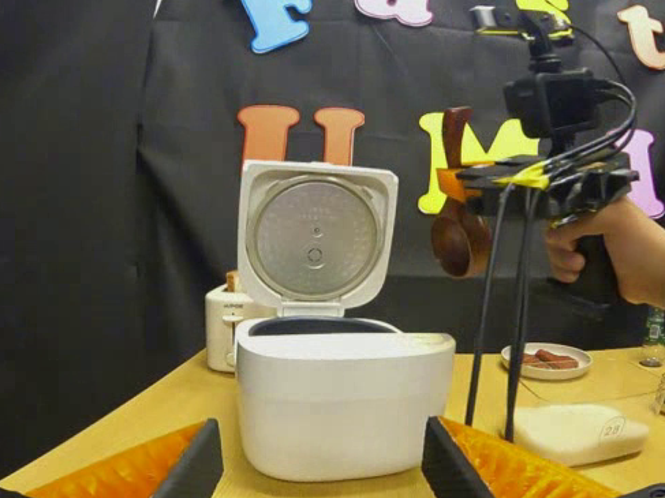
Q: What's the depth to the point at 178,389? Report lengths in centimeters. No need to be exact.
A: 63 cm
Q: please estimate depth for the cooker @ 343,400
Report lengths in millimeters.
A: 375 mm
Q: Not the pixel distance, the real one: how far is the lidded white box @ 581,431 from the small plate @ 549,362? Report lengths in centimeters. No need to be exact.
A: 37 cm
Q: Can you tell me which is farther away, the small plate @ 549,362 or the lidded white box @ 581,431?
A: The small plate
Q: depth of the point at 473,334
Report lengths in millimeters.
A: 1039 mm
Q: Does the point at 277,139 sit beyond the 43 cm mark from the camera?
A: Yes
